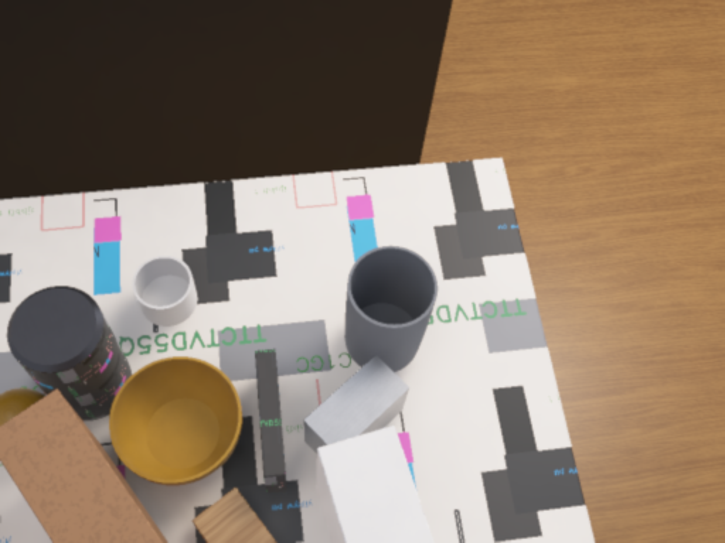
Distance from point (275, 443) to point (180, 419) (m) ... 0.097 metres
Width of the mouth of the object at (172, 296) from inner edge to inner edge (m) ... 0.045 metres
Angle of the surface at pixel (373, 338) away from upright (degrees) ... 1 degree
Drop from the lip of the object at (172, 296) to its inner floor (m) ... 0.033 metres
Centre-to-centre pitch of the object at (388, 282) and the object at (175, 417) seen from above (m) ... 0.183 metres
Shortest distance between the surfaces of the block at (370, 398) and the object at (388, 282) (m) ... 0.005 metres
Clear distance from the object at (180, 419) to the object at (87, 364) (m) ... 0.007 metres
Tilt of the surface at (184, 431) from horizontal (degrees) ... 0 degrees
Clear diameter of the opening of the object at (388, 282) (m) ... 0.064 metres
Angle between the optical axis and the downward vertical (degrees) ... 27 degrees
